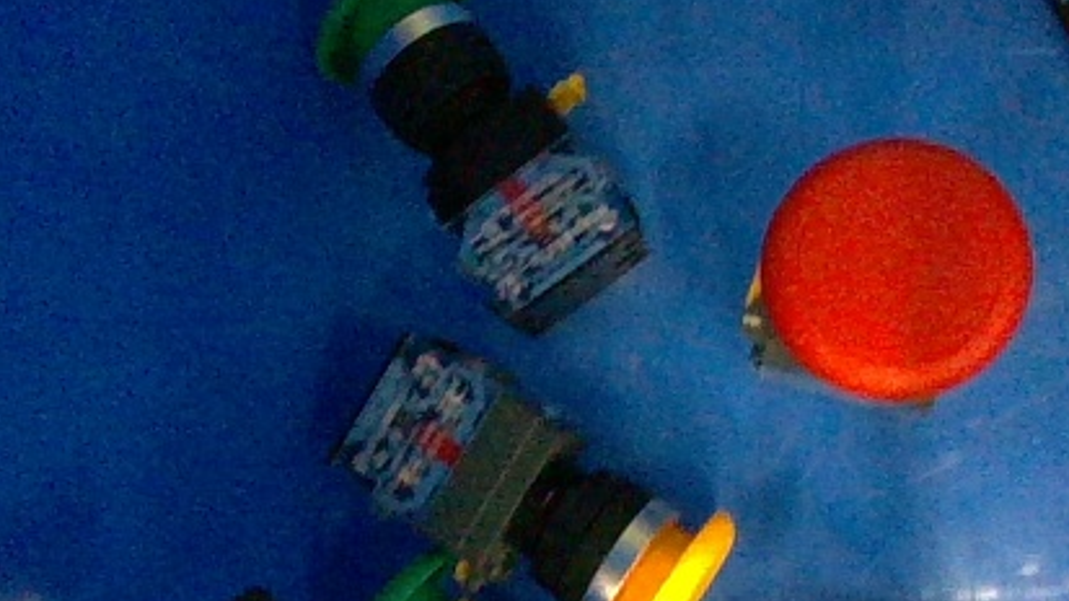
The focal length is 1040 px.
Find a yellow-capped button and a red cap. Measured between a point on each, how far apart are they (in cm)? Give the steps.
Yellow-capped button: at (674, 594), depth ≈ 18.5 cm
Red cap: at (894, 273), depth ≈ 14.1 cm
Difference in the image plane ≈ 5.8 cm
Depth difference = 18.5 - 14.1 = 4.4 cm
Total distance = sqrt(difference in the image plane^2 + depth difference^2) = sqrt(5.8^2 + 4.4^2) = 7.3 cm
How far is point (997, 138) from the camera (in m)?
0.213
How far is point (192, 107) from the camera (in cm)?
23.8
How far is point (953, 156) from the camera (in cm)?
14.3
